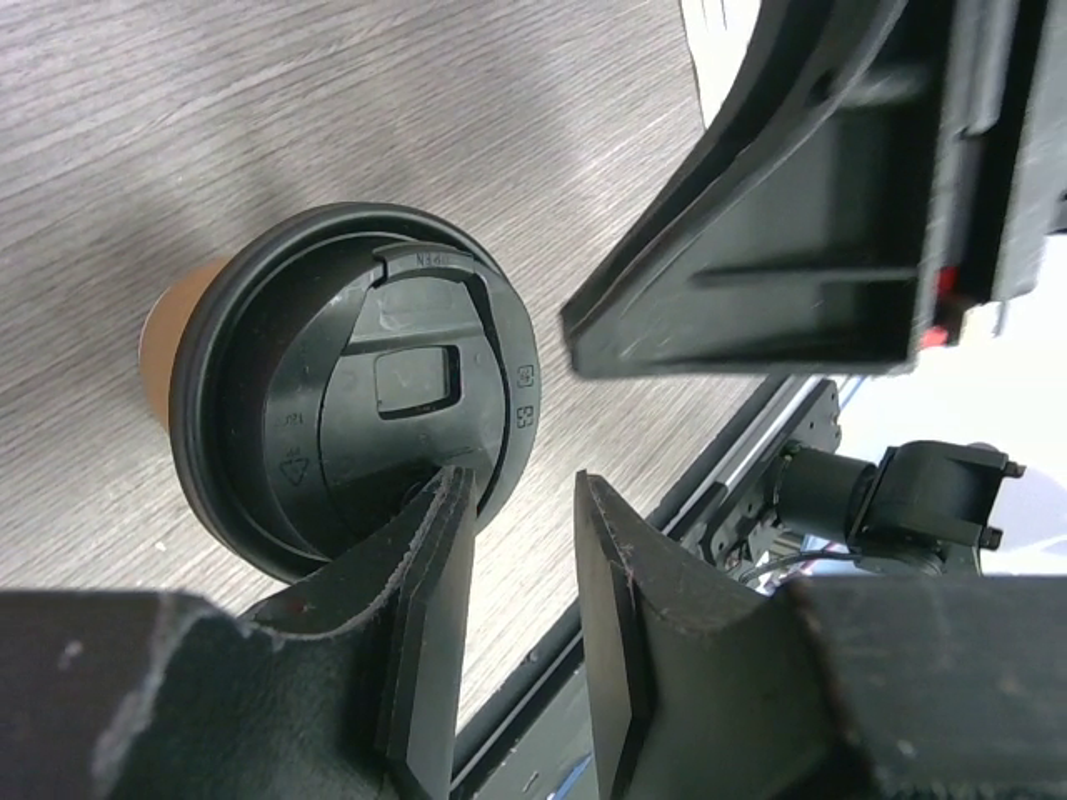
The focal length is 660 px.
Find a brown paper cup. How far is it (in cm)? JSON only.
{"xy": [169, 317], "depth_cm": 18.3}
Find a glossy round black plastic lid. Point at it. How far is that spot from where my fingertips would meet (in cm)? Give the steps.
Where the fingertips would meet: pixel (520, 483), depth ≈ 14.9 cm
Glossy round black plastic lid: pixel (357, 357), depth ≈ 12.6 cm
Forward = object depth - fingertip depth = 12.6 - 14.9 = -2.3 cm
Right of the fingertips ≈ -3.1 cm
Down from the fingertips ≈ -2.7 cm
Distance = √(forward² + right² + down²) = √((-2.3)² + (-3.1)² + (-2.7)²) = 4.7 cm
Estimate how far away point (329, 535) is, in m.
0.130
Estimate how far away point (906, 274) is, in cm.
14.4
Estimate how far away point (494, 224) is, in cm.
27.6
